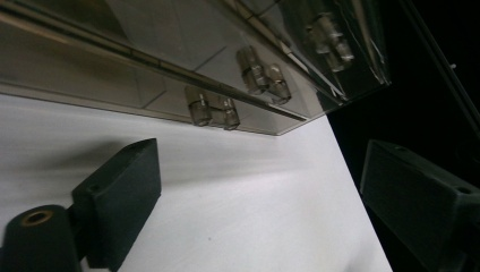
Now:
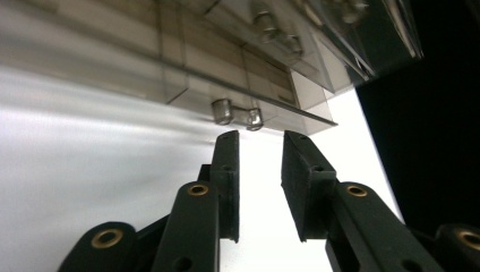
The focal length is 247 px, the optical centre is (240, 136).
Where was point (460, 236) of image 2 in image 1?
on the gripper
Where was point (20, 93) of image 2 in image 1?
out of view
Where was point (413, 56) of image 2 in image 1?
[383, 84]
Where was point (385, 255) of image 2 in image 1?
on the gripper
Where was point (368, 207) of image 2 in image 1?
on the gripper
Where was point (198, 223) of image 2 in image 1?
on the gripper
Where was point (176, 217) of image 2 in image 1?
on the gripper
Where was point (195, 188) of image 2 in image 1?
on the gripper
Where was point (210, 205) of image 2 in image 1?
on the gripper
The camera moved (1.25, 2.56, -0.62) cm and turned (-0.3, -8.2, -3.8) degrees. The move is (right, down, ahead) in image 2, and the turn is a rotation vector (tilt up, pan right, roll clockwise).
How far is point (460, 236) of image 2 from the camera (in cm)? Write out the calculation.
Same point in image 1: it moves with the camera, so can't triangulate
Estimated depth ≈ 5.5 cm
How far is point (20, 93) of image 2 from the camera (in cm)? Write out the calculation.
Same point in image 1: out of view, so can't triangulate
Estimated depth ≈ 8.4 cm
